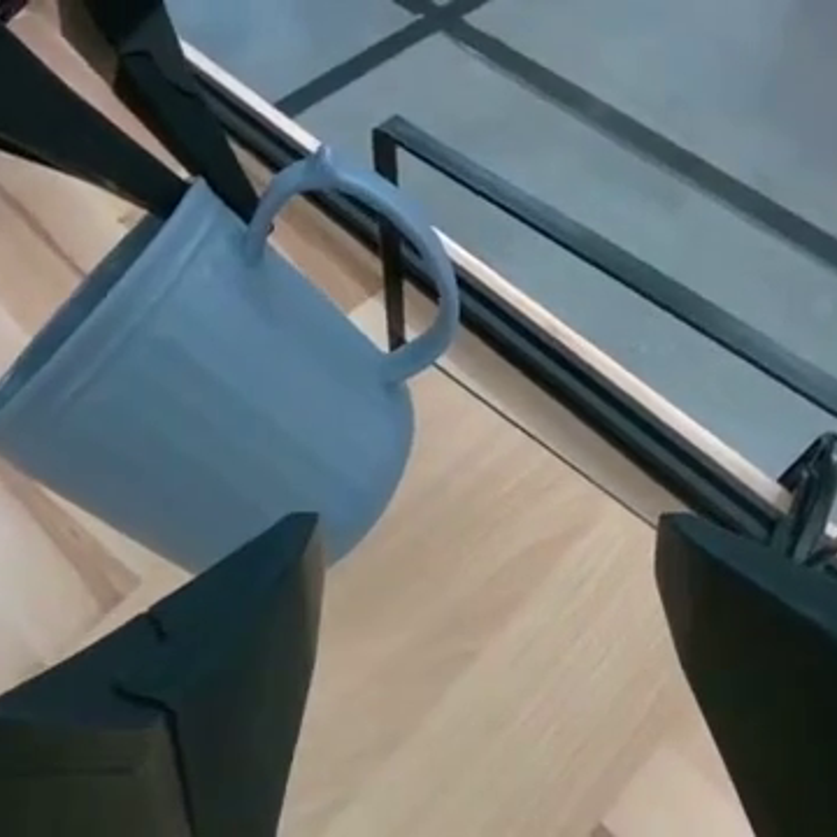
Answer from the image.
camera depth of the blue-grey mug seen at (196, 405) (cm) ... 16.9
the blue-grey mug seen at (196, 405) width estimate (cm) ... 10.0
distance the handle seen at (310, 175) to the blue-grey mug seen at (196, 405) (cm) ... 5.7
